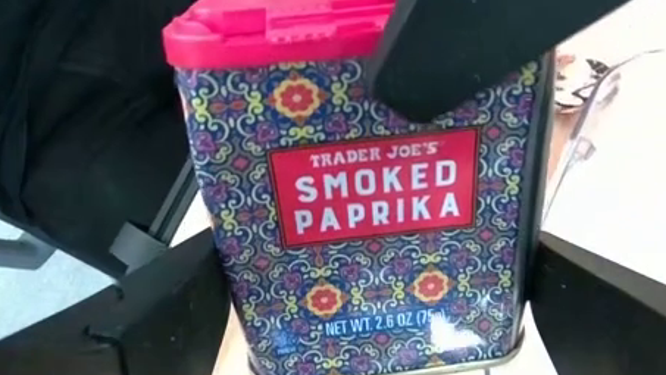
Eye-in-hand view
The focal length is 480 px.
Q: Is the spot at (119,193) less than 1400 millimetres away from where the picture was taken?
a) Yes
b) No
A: a)
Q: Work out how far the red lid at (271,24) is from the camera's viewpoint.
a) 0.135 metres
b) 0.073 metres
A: b)
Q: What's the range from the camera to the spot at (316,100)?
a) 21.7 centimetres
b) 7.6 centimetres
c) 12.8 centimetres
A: b)
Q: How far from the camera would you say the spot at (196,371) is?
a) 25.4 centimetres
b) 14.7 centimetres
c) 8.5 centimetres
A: c)
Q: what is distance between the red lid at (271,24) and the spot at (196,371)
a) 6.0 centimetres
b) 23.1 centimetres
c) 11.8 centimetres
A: a)
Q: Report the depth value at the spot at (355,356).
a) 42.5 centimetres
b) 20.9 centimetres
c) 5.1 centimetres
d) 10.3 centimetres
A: d)
